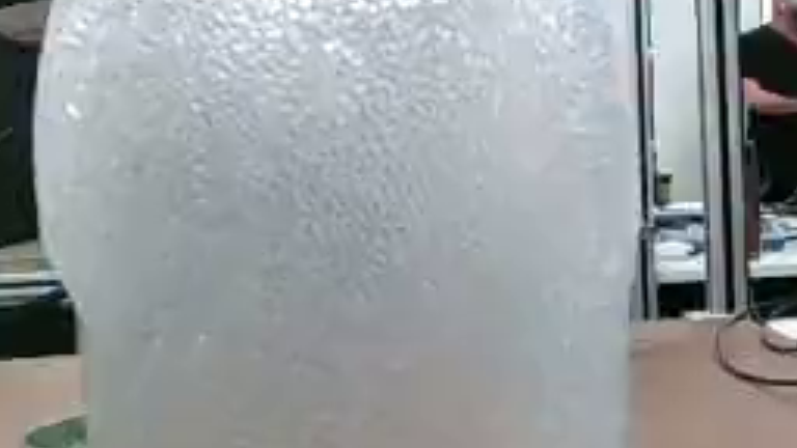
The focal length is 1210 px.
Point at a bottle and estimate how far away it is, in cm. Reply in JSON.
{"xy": [334, 138], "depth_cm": 15.0}
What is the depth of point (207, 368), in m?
0.152
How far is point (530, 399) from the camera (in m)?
0.162
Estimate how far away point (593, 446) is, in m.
0.171
